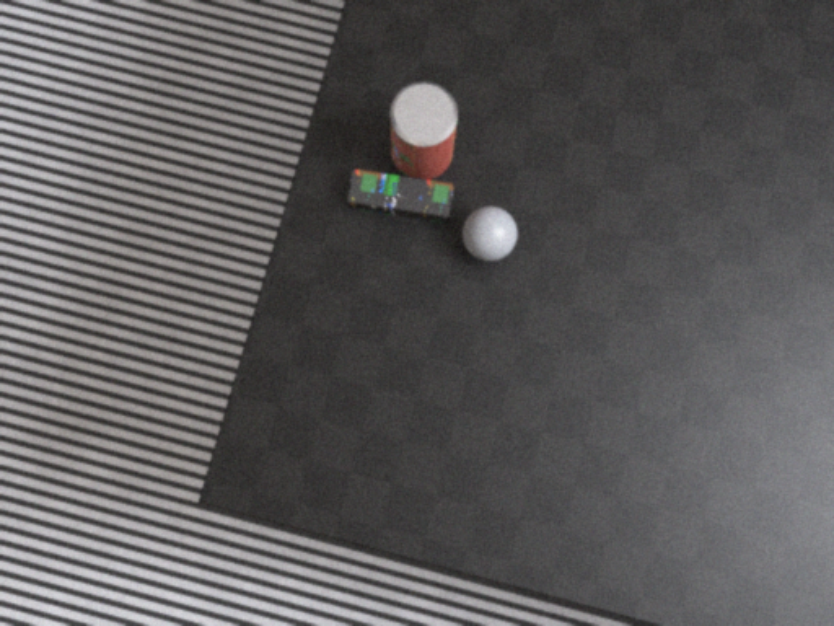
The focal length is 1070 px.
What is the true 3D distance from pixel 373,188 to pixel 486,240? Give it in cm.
13
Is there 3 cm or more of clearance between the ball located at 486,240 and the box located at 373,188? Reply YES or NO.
NO.
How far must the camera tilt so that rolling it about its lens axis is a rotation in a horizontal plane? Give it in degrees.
10
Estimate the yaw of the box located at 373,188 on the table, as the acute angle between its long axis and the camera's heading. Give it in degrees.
85
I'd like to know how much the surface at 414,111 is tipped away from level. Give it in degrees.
0
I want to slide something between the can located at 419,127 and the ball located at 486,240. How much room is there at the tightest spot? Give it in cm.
6
